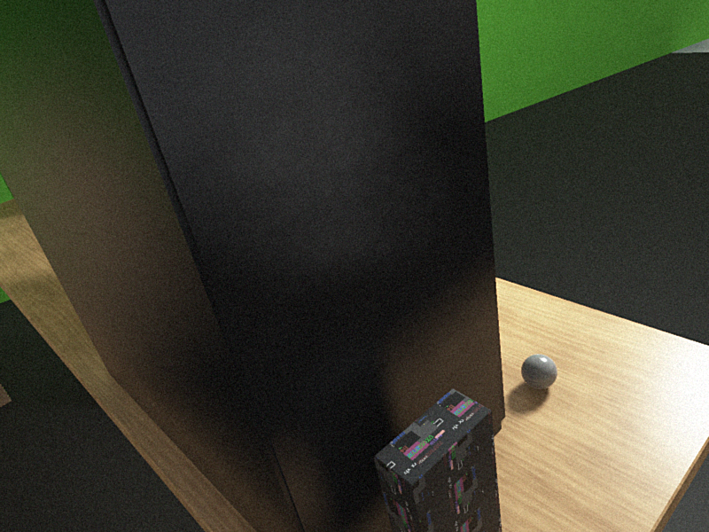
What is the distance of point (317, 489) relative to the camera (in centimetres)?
42.1

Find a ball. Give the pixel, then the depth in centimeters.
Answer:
[539, 371], 62.2 centimeters

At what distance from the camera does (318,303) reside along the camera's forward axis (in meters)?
0.370

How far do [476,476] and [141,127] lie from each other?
33.9 centimetres

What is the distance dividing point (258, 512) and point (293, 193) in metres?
0.317

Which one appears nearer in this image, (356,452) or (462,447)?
(462,447)

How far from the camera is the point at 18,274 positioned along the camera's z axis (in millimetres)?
1199

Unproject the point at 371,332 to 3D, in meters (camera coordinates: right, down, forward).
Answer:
(0.013, 0.050, 0.415)

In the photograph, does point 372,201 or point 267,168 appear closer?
point 267,168

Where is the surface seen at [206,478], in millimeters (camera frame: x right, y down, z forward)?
(-164, 237, 623)

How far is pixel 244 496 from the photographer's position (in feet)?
1.686

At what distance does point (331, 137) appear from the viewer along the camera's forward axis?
34.0 centimetres

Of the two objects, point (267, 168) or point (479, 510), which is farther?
point (479, 510)

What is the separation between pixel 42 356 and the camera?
2.254m

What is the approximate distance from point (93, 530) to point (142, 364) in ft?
3.863

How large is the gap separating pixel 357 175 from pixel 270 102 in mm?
81

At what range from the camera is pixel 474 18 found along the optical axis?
407 millimetres

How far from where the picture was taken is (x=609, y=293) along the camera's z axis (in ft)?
6.306
